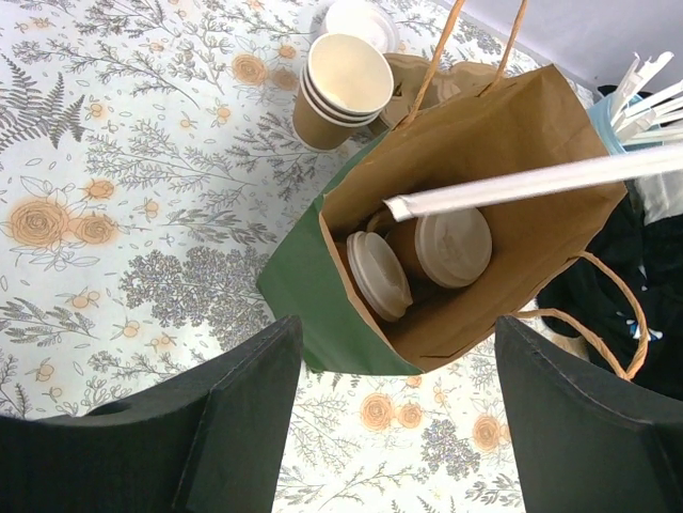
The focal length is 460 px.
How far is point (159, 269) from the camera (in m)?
0.435
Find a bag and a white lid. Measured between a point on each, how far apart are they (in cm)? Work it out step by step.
Bag: pixel (507, 128), depth ≈ 37.6 cm
White lid: pixel (378, 273), depth ≈ 40.2 cm
Gap across the image ≈ 16.0 cm
Depth gap = 40.2 − 37.6 = 2.6 cm
Distance = √(gap across the image² + depth gap²) = √(16.0² + 2.6²) = 16.2 cm
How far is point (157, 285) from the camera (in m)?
0.431
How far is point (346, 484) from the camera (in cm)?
46.7
